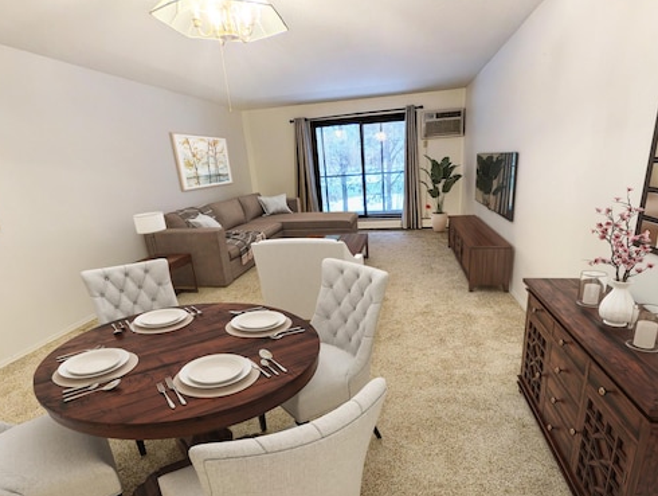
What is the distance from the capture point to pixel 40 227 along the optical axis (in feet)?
10.0

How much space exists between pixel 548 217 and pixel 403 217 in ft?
12.9

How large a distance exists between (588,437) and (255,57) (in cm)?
378

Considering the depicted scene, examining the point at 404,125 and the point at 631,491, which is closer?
the point at 631,491

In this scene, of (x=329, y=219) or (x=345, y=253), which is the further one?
(x=329, y=219)

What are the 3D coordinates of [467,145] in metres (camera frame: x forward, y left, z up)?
(5.54, -2.42, 1.77)

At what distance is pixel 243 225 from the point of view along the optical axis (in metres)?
5.47

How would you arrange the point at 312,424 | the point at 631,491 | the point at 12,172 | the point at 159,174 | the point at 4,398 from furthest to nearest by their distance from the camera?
the point at 159,174, the point at 12,172, the point at 4,398, the point at 631,491, the point at 312,424

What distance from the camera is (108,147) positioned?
3.71m

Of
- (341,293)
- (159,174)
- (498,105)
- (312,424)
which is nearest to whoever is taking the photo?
(312,424)

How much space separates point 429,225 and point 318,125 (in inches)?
116

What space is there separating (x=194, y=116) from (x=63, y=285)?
10.1 ft

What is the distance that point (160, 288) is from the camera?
2143mm

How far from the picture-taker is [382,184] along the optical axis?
6.66 m

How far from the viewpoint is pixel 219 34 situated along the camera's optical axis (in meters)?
1.73

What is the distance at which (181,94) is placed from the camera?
4858 mm

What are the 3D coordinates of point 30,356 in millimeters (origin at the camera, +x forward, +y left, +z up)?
(2870, 2437, -890)

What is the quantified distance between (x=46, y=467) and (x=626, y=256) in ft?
7.43

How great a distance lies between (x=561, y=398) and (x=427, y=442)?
2.25 feet

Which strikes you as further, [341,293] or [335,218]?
[335,218]

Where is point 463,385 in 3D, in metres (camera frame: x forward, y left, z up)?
(2.08, -0.88, -0.88)

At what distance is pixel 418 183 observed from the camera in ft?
20.1

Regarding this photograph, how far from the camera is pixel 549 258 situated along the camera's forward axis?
2.41m
